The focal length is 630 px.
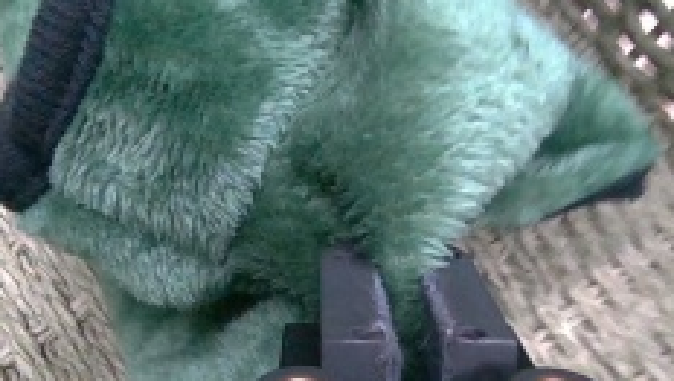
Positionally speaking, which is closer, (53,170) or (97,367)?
(53,170)

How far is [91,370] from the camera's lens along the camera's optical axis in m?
0.16

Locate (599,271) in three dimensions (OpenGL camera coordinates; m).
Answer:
(0.073, -0.023, -0.173)

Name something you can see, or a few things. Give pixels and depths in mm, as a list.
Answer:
- green fleece (300,106): 111 mm
- dark knit cuff (50,62): 100 mm

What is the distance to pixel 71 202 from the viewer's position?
0.365 ft

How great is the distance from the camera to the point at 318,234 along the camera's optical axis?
0.354ft

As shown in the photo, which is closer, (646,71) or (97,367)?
(97,367)

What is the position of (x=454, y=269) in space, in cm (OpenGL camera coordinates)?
(1.8, -1.2, -9.5)

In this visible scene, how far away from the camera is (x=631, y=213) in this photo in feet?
0.59

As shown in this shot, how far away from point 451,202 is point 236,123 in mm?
38

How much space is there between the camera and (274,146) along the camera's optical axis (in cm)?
11.0

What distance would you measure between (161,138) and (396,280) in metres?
0.05

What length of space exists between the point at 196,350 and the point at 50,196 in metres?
0.04

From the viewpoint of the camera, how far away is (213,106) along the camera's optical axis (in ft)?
0.35

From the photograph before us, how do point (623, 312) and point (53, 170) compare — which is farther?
point (623, 312)

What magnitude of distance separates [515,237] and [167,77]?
10.9 centimetres

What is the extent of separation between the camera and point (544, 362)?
0.536 feet

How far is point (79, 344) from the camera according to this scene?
15.8 centimetres
